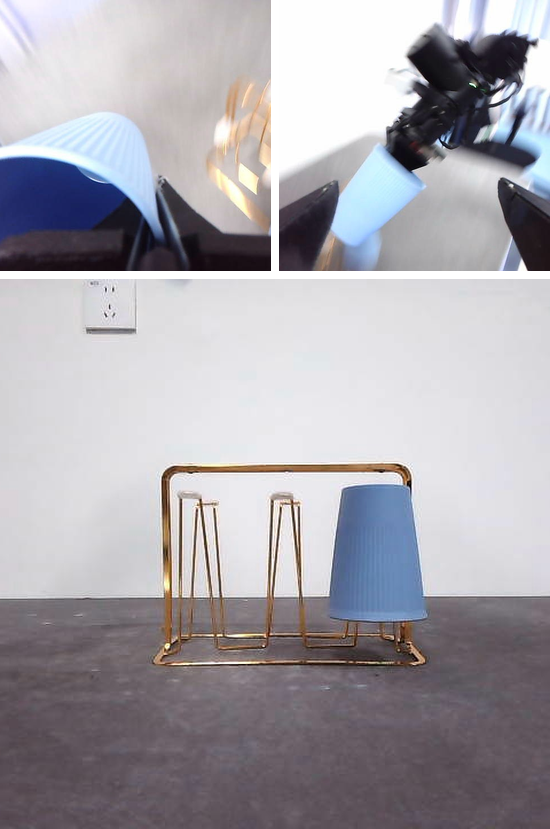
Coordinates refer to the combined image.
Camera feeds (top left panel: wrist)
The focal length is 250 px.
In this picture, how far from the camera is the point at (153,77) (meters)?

0.57 m

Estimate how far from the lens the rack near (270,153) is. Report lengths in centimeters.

43 cm

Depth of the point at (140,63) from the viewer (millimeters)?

594 mm

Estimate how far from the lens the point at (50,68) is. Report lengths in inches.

26 in

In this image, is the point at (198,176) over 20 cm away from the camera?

yes

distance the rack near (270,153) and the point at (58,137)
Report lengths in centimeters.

43 cm

